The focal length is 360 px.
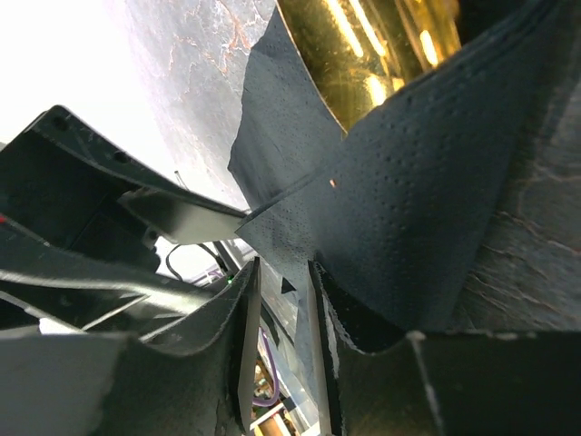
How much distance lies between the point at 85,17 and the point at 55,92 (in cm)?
12.1

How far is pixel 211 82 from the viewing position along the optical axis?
17.6 cm

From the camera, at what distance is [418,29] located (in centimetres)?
5.6

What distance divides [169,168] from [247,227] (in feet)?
1.95

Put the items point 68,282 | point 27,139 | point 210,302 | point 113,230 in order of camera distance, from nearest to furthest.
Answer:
point 210,302, point 68,282, point 27,139, point 113,230

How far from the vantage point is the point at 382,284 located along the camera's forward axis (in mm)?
94

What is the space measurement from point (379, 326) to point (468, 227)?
3.0 centimetres

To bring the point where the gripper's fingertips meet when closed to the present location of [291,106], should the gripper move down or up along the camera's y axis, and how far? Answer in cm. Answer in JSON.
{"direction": "up", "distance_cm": 5.5}

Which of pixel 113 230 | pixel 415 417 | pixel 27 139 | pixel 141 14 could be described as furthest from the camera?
pixel 141 14

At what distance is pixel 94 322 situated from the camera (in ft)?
0.58

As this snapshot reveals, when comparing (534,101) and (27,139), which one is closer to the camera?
(534,101)

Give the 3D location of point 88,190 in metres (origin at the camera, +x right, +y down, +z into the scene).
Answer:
(-0.112, -0.016, 0.197)

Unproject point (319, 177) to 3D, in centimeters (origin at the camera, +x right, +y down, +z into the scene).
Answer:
(0.9, -1.2, 10.7)

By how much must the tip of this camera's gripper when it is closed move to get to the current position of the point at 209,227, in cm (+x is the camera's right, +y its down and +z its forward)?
(-4.2, -1.6, 4.9)

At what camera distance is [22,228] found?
0.17 meters

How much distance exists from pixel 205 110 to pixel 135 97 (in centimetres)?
47.1

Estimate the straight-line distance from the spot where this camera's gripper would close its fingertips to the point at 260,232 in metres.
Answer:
0.02

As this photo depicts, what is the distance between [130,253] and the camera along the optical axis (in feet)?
0.69

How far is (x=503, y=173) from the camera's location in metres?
0.06

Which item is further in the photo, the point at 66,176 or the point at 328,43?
the point at 66,176

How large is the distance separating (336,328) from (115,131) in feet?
2.14

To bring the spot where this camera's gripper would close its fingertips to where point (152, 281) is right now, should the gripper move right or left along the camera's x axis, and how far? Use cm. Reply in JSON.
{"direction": "left", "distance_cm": 5.8}

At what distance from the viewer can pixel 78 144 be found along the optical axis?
0.602 ft

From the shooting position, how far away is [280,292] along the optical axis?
30.1cm

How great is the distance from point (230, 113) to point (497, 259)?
0.14 m

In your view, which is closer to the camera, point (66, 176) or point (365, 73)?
point (365, 73)

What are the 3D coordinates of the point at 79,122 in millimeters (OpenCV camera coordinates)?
(-111, -52, 187)
